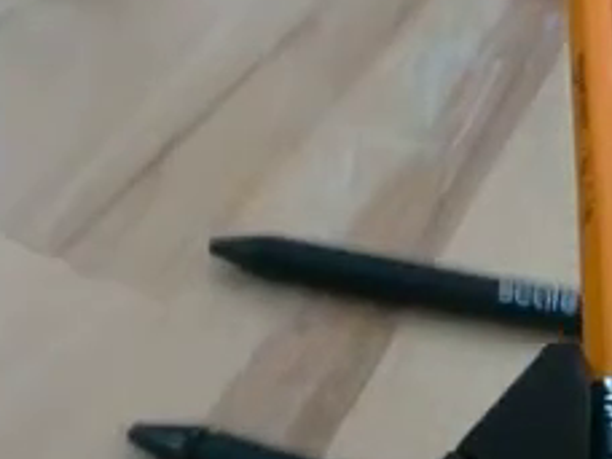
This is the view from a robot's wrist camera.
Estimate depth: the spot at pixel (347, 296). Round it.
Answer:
0.19 meters
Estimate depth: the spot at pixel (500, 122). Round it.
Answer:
0.24 meters
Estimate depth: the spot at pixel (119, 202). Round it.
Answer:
0.21 meters
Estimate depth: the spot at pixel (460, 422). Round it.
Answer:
0.17 meters
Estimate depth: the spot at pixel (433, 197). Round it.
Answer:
0.22 meters
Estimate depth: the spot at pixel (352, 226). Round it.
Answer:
0.21 meters
